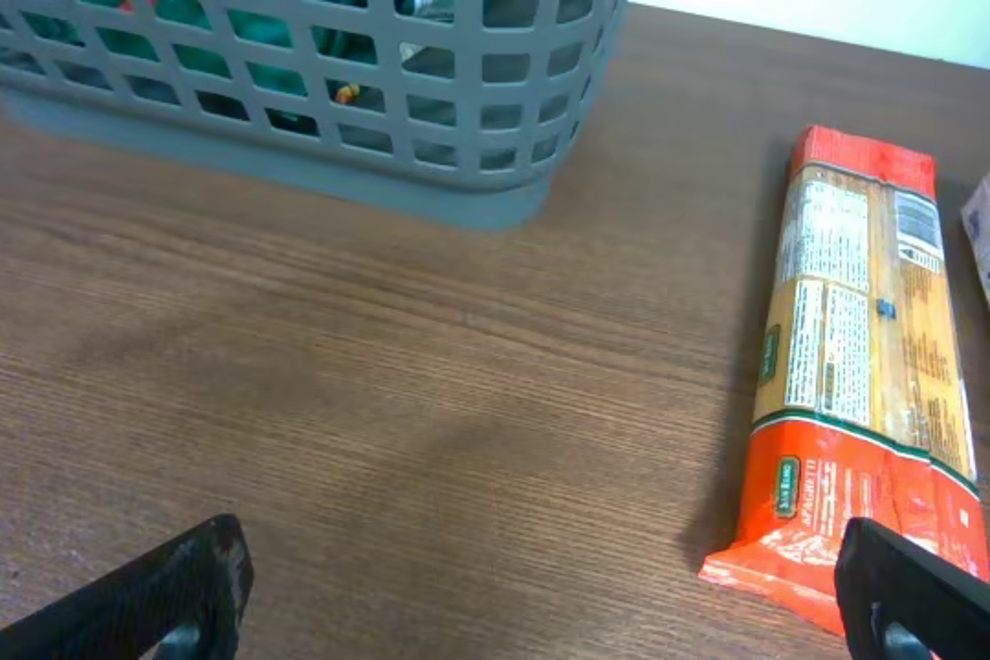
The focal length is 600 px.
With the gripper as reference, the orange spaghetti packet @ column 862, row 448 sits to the right.
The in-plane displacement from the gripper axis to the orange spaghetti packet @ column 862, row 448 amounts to 11.5 cm right and 5.8 cm down.
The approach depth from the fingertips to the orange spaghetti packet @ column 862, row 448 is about 10.6 cm.
